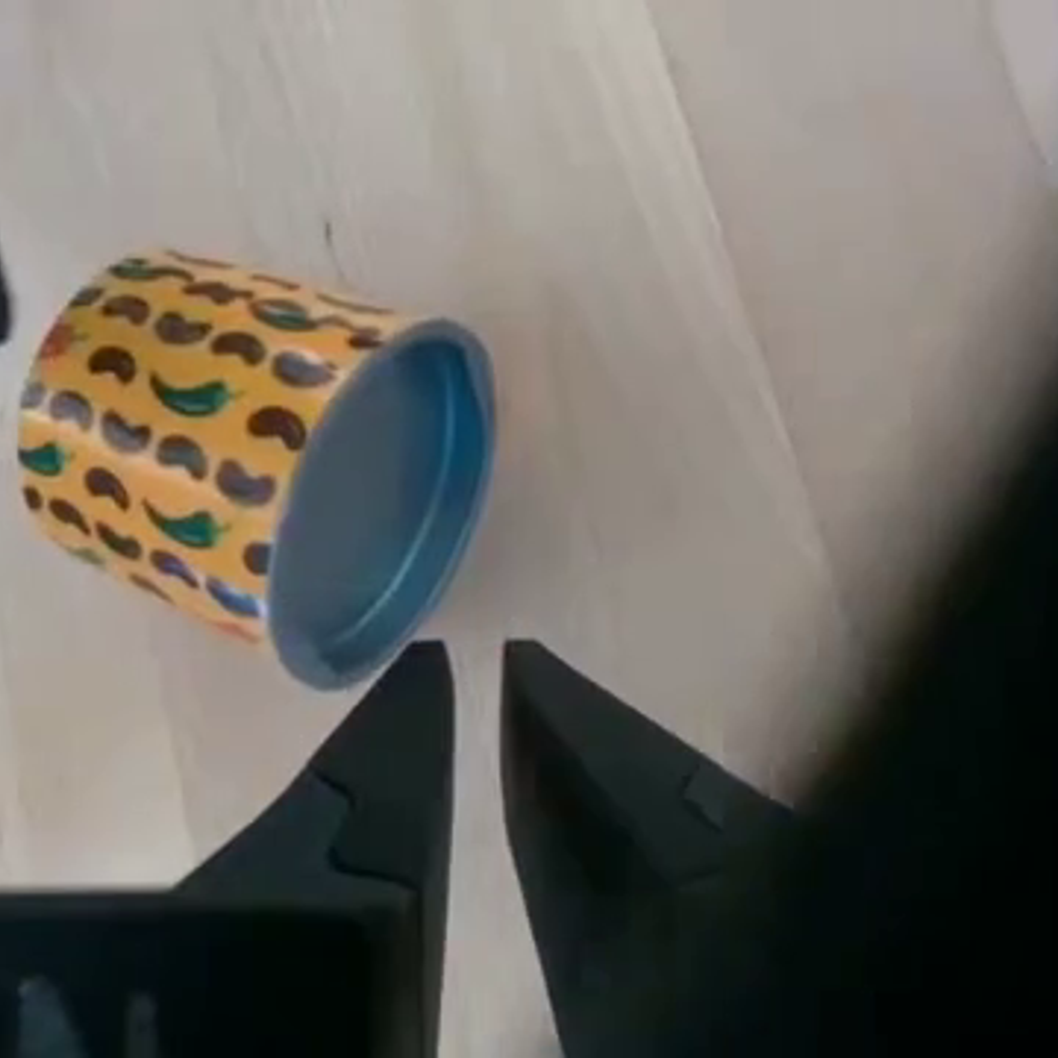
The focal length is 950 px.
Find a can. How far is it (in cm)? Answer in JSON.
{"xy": [254, 445], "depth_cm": 13.5}
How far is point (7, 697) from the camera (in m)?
0.242
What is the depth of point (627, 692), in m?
0.172
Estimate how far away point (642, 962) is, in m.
0.068
